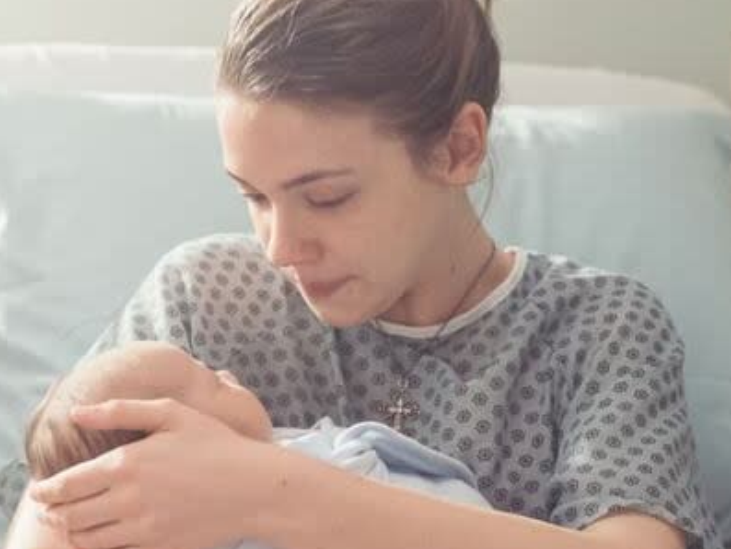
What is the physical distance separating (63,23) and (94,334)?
0.65 metres

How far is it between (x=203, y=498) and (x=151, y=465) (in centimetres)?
4

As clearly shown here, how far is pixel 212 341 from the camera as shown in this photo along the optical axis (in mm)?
1569

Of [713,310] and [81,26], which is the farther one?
[81,26]

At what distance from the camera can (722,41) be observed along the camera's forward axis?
251cm

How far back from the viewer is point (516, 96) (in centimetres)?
228

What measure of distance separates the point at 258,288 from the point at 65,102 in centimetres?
45

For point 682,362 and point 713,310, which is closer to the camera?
point 682,362

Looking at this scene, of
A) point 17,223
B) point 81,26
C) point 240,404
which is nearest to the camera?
point 240,404

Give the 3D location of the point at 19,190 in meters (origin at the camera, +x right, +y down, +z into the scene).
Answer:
(-0.32, -0.08, 1.89)

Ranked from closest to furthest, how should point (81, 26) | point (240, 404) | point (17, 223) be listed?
point (240, 404), point (17, 223), point (81, 26)

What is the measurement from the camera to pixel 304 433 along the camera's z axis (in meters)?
1.50

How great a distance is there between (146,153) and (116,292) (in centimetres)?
15

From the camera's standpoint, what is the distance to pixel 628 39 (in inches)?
98.8

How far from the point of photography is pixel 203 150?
194 centimetres

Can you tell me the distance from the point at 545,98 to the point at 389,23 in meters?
0.83

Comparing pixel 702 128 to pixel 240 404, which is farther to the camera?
pixel 702 128

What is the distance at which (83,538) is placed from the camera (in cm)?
137

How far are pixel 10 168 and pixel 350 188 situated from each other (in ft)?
1.71

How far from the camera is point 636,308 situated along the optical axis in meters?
1.60

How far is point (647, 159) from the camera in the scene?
204cm

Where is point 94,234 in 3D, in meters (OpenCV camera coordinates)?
(-0.25, -0.04, 1.87)

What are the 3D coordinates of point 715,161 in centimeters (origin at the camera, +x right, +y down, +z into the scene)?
(35, -11, 208)
